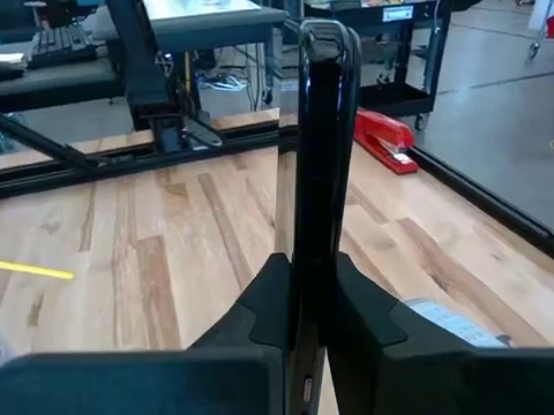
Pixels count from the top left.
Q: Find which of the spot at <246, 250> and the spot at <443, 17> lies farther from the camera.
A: The spot at <443, 17>
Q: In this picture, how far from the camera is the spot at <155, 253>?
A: 0.481 meters
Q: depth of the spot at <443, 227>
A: 0.503 meters
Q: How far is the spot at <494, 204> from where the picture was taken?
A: 0.523 meters
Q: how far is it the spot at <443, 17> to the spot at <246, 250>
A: 3.370 meters
